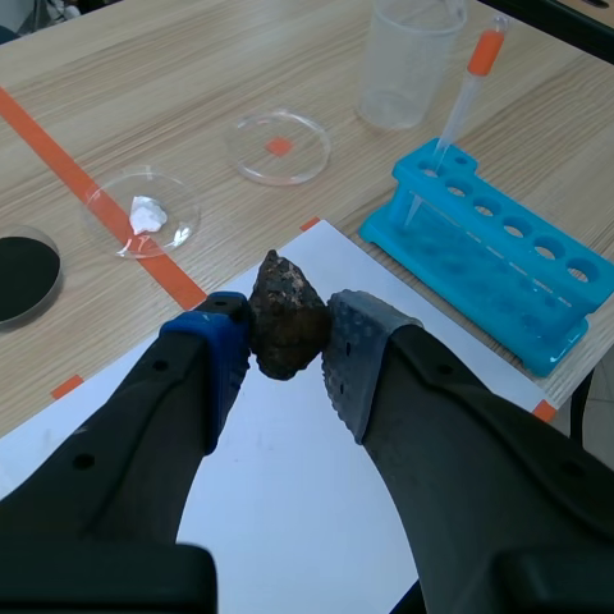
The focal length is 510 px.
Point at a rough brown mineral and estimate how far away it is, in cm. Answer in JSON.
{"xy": [291, 329], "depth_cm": 13.1}
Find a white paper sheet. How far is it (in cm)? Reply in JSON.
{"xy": [291, 508], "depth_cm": 27.4}
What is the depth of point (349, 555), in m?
0.263
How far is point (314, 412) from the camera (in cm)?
30.5
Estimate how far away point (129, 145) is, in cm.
42.8
